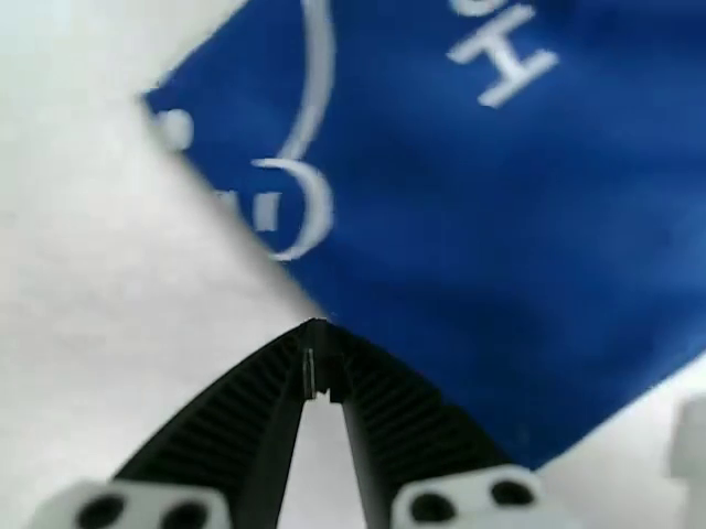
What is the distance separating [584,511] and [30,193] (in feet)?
0.70

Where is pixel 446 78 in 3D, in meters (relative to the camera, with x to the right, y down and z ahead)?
(0.027, -0.053, 0.142)

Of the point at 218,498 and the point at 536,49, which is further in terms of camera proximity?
the point at 536,49

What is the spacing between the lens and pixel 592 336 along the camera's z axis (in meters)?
0.16

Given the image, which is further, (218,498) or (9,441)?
(9,441)

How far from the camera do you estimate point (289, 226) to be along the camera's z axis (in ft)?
0.50

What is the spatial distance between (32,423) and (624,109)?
214 millimetres

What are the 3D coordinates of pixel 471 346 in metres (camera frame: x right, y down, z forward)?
(0.038, 0.026, 0.159)

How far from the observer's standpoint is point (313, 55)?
0.14 m

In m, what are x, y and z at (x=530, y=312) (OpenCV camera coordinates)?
(0.055, 0.015, 0.155)

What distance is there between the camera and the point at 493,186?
0.485 ft

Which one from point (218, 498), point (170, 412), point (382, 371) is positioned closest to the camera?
point (218, 498)

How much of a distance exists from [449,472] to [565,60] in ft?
0.38

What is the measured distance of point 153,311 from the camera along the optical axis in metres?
0.16

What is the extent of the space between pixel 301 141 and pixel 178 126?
37 mm

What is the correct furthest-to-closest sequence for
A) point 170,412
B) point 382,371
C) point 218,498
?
point 170,412
point 382,371
point 218,498

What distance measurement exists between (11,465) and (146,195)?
0.364 ft

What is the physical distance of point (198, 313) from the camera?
163 mm

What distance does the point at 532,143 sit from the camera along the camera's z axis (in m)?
0.14

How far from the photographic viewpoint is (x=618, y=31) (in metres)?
0.14

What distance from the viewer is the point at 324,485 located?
17.5 centimetres

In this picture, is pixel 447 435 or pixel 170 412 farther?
pixel 170 412

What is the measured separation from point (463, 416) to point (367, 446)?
0.02 m
